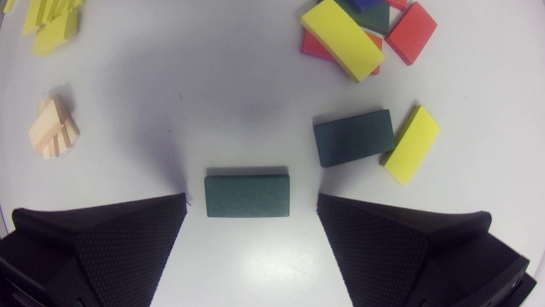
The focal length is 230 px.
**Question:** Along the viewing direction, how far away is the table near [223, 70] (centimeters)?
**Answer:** Roughly 11.3 centimeters.

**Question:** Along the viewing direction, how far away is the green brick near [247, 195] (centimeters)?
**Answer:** Roughly 11.1 centimeters.

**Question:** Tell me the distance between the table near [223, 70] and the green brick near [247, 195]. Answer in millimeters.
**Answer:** I'd say 63 millimeters.

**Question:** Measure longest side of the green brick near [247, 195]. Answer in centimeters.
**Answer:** I'd put the green brick near [247, 195] at 4.1 centimeters.

